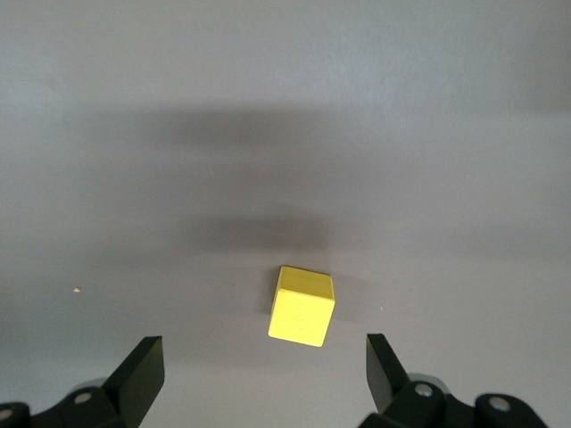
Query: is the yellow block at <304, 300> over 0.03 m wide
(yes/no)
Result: Yes
